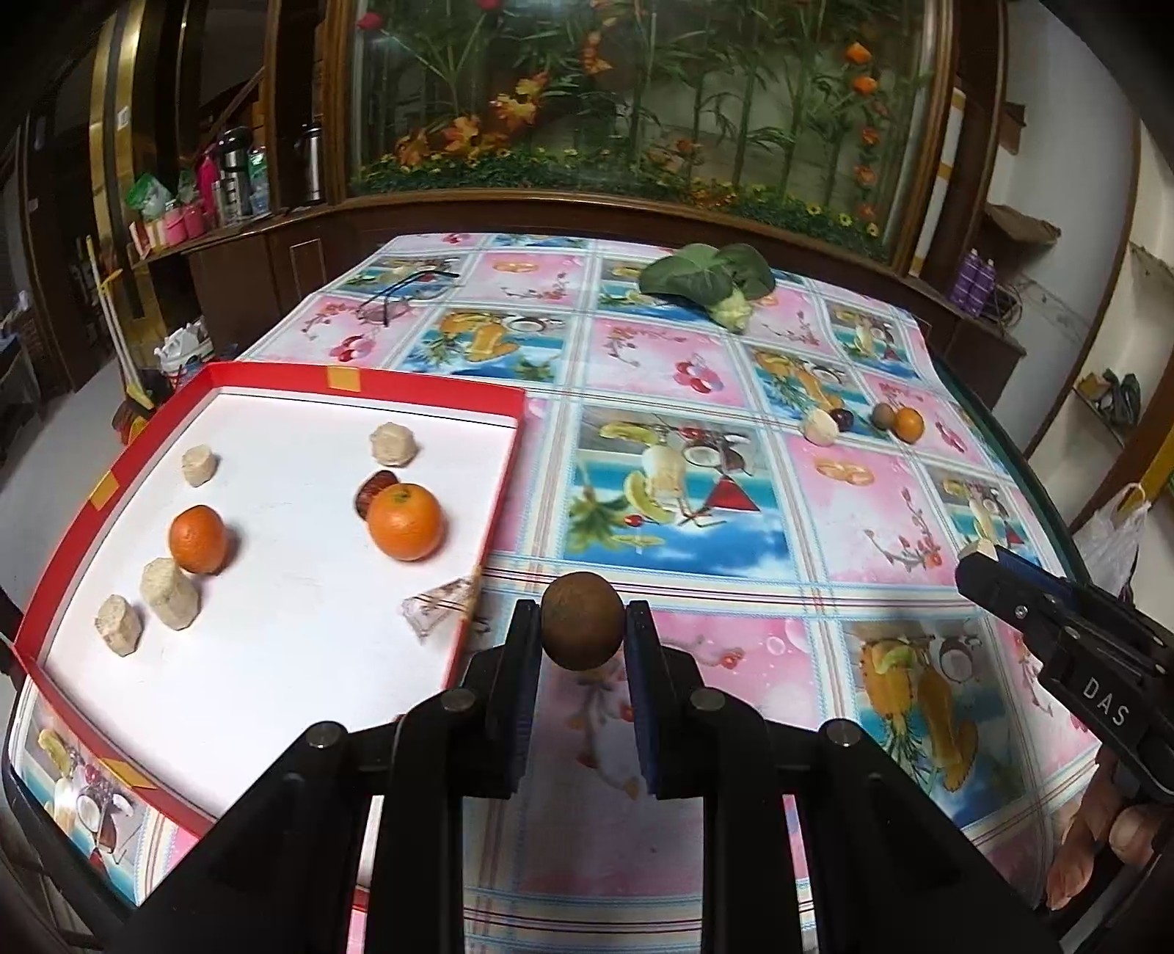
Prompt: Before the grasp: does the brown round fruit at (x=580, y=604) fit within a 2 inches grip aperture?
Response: yep

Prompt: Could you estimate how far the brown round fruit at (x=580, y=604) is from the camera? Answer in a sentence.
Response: In this image, the depth of the brown round fruit at (x=580, y=604) is roughly 4.5 inches.

